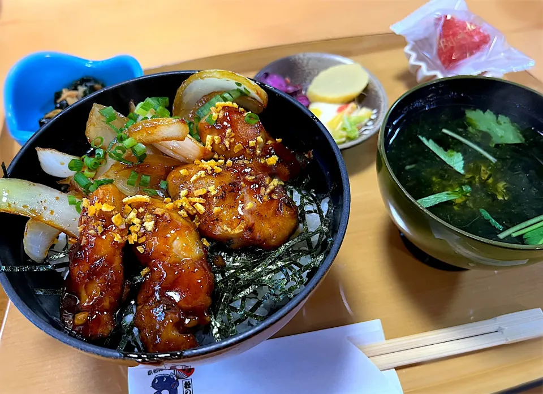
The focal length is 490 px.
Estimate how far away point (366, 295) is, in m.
0.269
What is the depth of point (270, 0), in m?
0.434
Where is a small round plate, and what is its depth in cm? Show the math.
Pixel: (319, 64)
Edge pixels: (280, 58), (383, 116)
Size in pixels = sqrt((383 - 280)**2 + (116 - 58)**2) = 118 px
Physical size ~ 8.7 cm
Distance from the camera = focal length * physical size / size in pixels = 490 * 8.7 / 118 = 36.1 cm
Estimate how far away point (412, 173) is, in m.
0.276
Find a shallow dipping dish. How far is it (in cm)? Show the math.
Pixel: (50, 80)
Edge pixels: (4, 105), (132, 56)
Size in pixels = sqrt((132 - 4)**2 + (105 - 56)**2) = 137 px
Physical size ~ 9.6 cm
Distance from the camera = focal length * physical size / size in pixels = 490 * 9.6 / 137 = 34.3 cm
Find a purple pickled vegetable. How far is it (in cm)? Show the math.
Pixel: (285, 86)
Edge pixels: (262, 74), (309, 100)
Size in pixels = sqrt((309 - 262)**2 + (100 - 74)**2) = 54 px
Physical size ~ 3.8 cm
Distance from the camera = focal length * physical size / size in pixels = 490 * 3.8 / 54 = 34.5 cm
